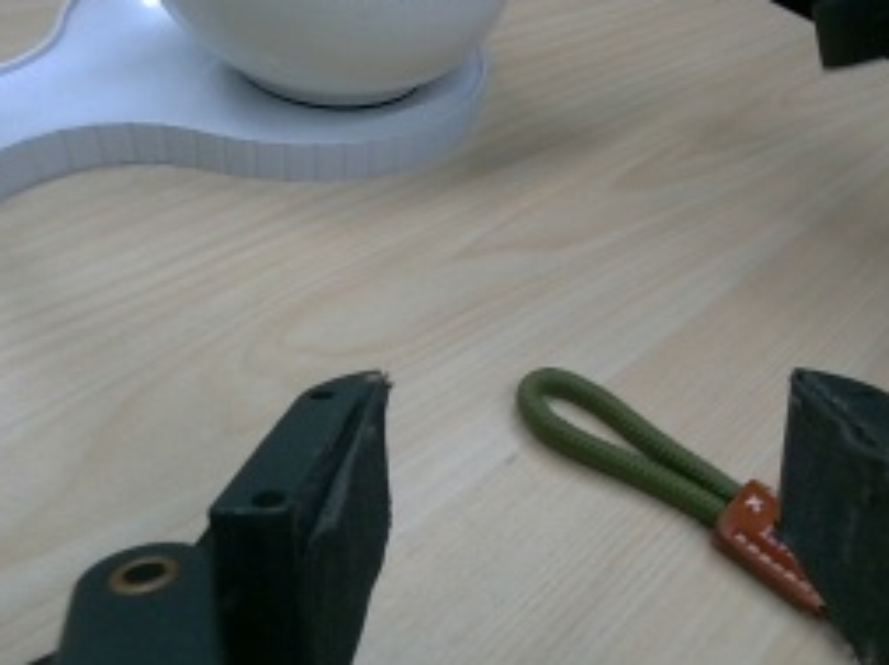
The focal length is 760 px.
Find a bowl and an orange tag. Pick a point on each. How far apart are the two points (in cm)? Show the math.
Bowl: at (334, 43), depth ~ 24.1 cm
Orange tag: at (747, 540), depth ~ 19.5 cm
Gap across the image ~ 18.9 cm
Depth gap = 24.1 - 19.5 = 4.6 cm
Distance = sqrt(gap across the image**2 + depth gap**2) = sqrt(18.9**2 + 4.6**2) = 19.5 cm
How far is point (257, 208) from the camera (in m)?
0.26
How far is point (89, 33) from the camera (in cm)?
28.7
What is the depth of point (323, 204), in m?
0.27
